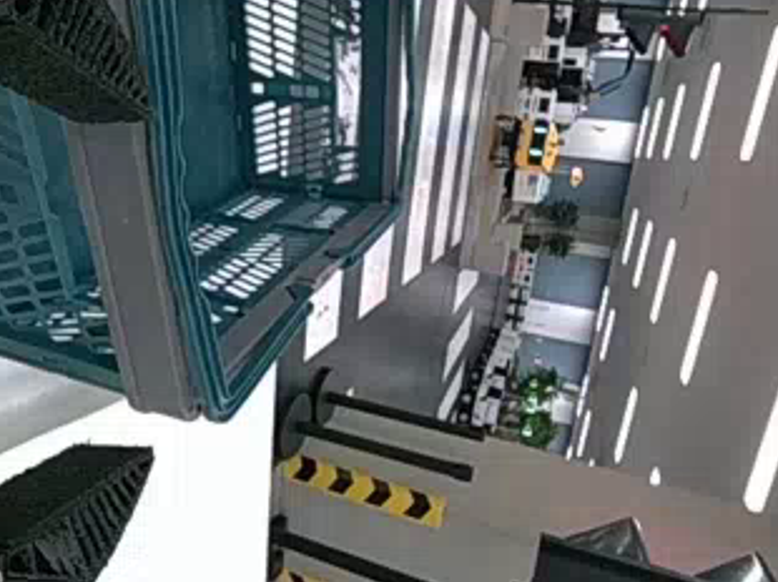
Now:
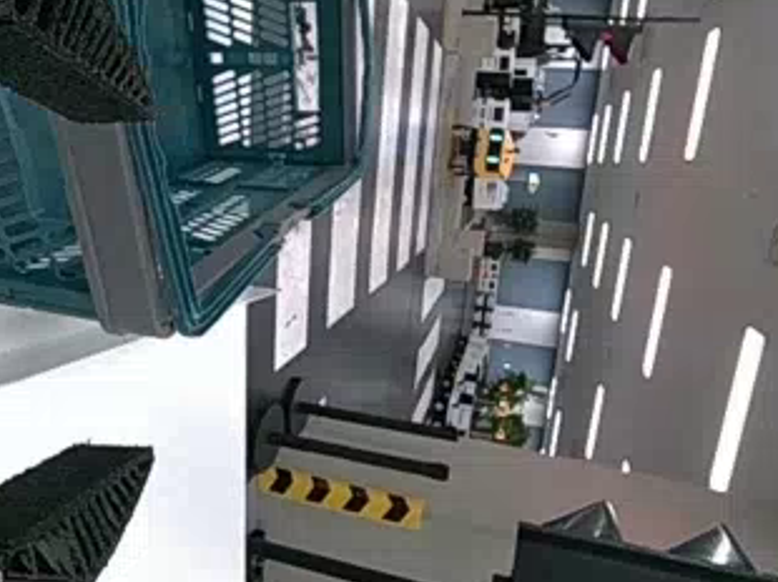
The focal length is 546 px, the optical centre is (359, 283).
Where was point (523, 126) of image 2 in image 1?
[569, 118]
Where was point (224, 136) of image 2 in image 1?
[262, 165]
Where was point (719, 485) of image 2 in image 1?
[754, 504]
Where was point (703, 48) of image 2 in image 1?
[769, 43]
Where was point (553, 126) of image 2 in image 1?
[601, 118]
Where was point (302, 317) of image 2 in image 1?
[334, 308]
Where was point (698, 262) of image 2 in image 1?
[750, 269]
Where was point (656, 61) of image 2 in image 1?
[715, 55]
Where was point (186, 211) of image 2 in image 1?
[220, 257]
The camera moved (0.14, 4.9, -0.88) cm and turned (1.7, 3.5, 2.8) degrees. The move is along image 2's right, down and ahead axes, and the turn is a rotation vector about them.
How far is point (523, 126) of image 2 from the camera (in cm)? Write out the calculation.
In image 1: (569, 118)
Lens distortion: small
Corrected for the turn = (569, 118) rotated by (-1.7, -3.5, -2.8) degrees = (522, 130)
Parallax in y = 130 - 126 = 4 px, too small to triangulate
Depth: about 919.7 cm
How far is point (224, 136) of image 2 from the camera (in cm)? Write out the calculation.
In image 1: (262, 165)
Lens distortion: small
Corrected for the turn = (262, 165) rotated by (-1.7, -3.5, -2.8) degrees = (223, 186)
Parallax in y = 186 - 136 = 50 px
Pixels from centre = 186 - 283 = -97 px
Depth = (focal length * move down - pixels from centre * move ahead) / parallax = (546 * 4.9 - (-97) * (-0.88)) / 50 = (2675.4 - 85.36) / 50 = 2590.04 / 50 = 51.8 cm
